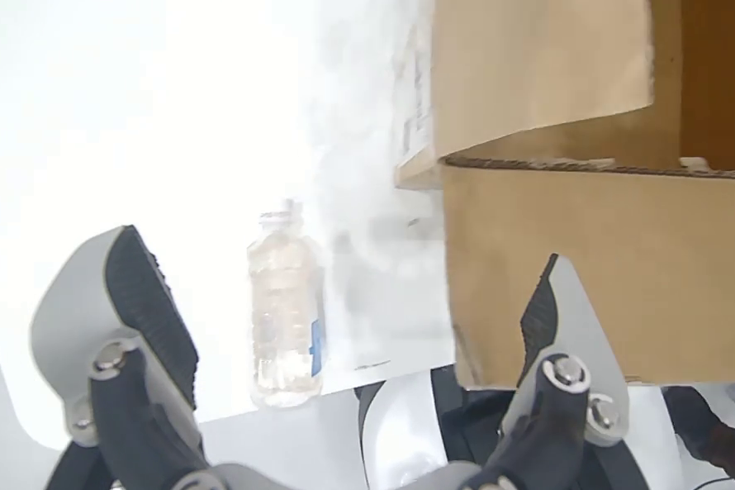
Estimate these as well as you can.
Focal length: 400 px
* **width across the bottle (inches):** 2.4
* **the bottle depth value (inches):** 13.6
